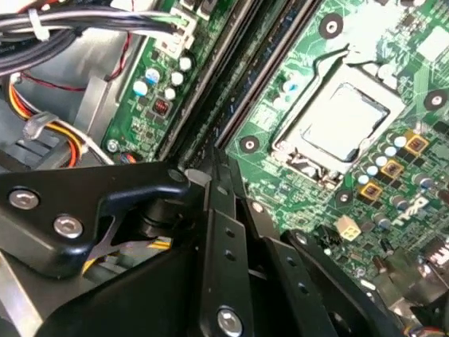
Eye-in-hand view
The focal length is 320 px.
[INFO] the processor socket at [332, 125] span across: 5 cm
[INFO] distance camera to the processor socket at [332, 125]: 18 cm
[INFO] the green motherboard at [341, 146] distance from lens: 19 cm
